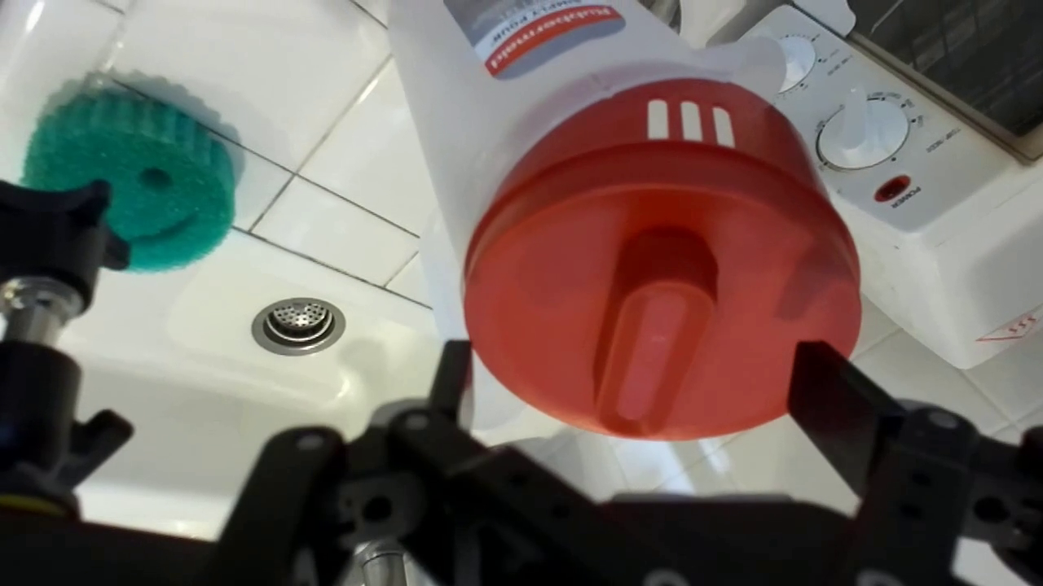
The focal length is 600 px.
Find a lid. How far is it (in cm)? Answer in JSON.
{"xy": [664, 261], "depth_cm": 15.5}
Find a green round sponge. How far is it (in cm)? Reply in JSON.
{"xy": [121, 139], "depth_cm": 30.0}
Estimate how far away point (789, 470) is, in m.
0.58
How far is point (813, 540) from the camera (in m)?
0.09
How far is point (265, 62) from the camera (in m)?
0.33
